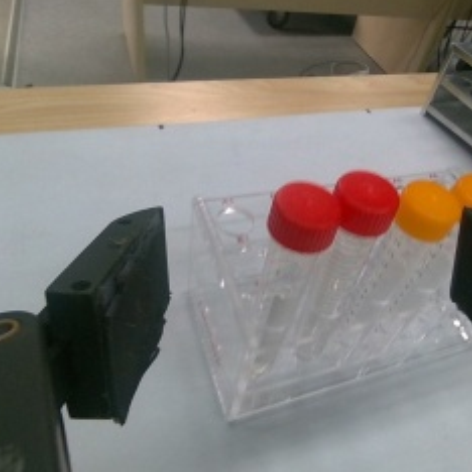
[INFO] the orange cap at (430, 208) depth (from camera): 5.7 inches
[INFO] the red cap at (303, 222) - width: 0.8 inches
